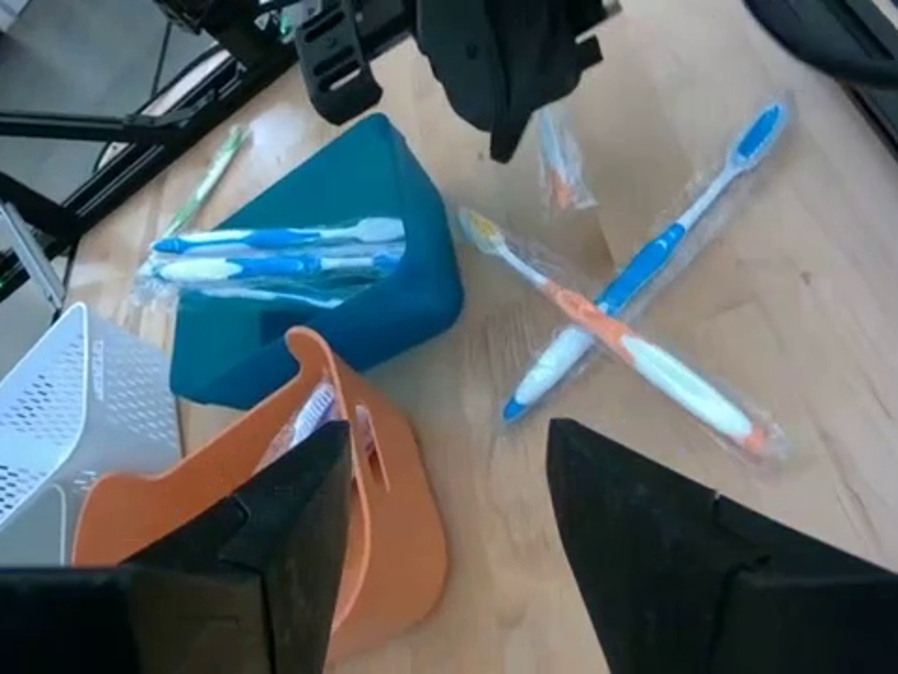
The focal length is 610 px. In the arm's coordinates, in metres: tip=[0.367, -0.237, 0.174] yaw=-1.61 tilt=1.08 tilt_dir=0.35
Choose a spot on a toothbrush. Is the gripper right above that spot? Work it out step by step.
Toothbrush: at (666, 373)
Going straight down, the gripper lands at: (680, 607)
Error right in the picture ≈ 0.020 m (measured parallel to the ground, though from here the point appears left of the landing spot)
Error up in the picture ≈ 0.089 m
Picture right, in the arm's axes = (cos(yaw), sin(yaw)) = (cos(-1.61), sin(-1.61)) = (-0.039, -0.999)
Picture up, in the arm's axes = (-sin(yaw), cos(yaw)) = (0.999, -0.039)
Move = error right × picture right + error up × picture up = 0.020 × (-0.039, -0.999) + 0.089 × (0.999, -0.039) = (0.088, -0.023) m
New position = tip + move = (0.367, -0.237) + (0.088, -0.023) = (0.455, -0.260) m
Length of the move = √(0.088² + (-0.023)²) = 0.091 m
Lined up (within 0.02 m)? 0.091 ≥ 0.02, so no
